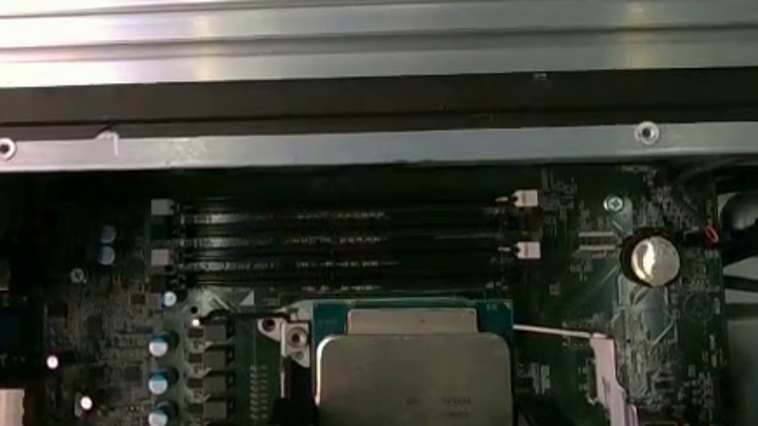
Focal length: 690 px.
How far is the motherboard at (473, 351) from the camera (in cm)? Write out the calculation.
True size ≈ 28.7 cm
Edge pixels: (37, 351), (725, 351)
Size in the image = 725 - 37 = 688 px
Distance = focal length · true size / size in the image = 690 · 28.7 / 688 = 28.8 cm
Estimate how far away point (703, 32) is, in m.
0.32
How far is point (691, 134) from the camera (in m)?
0.14
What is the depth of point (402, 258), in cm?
28.9
